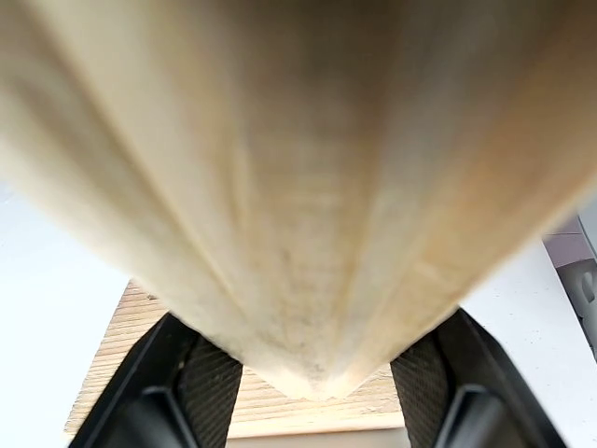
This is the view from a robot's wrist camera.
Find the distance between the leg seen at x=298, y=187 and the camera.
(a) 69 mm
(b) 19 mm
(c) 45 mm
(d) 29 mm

(c)

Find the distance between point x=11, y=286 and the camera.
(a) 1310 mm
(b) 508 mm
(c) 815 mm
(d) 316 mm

(d)

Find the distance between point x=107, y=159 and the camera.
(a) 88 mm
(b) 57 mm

(b)

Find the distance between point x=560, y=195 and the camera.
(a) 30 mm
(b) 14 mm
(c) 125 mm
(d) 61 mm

(d)

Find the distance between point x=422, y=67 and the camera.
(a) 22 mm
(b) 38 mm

(b)

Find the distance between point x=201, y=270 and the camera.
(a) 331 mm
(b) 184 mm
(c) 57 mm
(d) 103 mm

(c)

